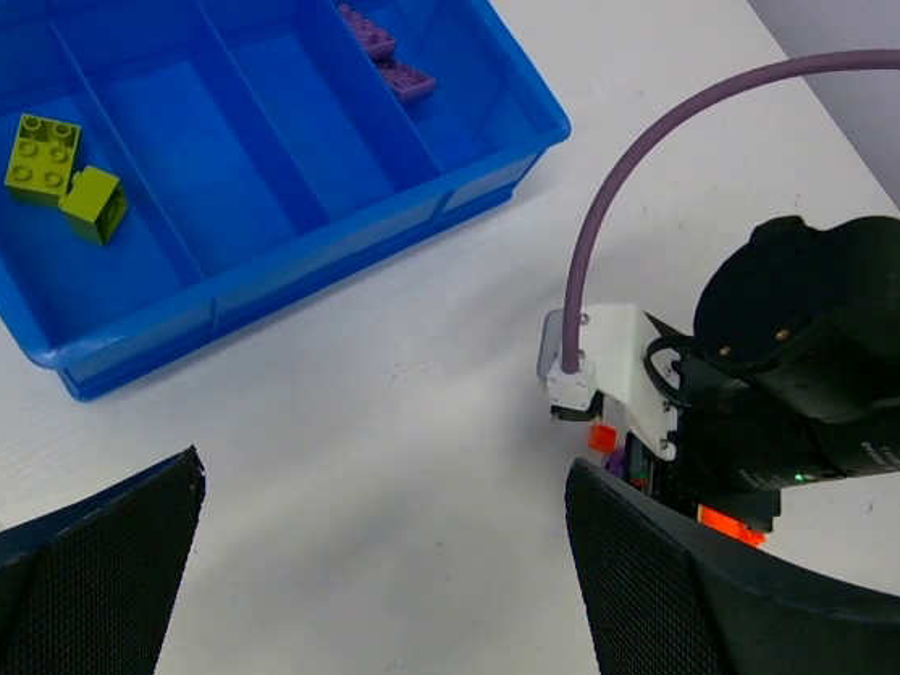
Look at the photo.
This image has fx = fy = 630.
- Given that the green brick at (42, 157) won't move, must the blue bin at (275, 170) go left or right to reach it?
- Left.
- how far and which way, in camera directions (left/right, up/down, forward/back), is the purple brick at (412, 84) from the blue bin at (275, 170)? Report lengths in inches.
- 3.4 inches to the right / 3.0 inches up / 1.8 inches forward.
